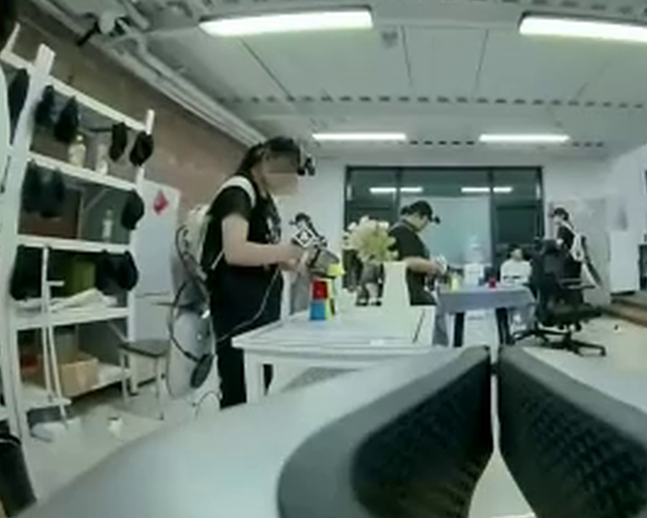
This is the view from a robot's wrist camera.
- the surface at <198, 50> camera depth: 11 feet
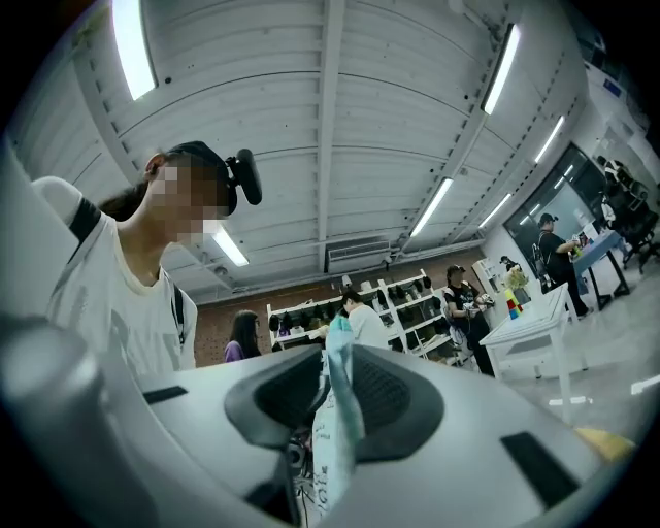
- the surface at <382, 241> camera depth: 10 feet
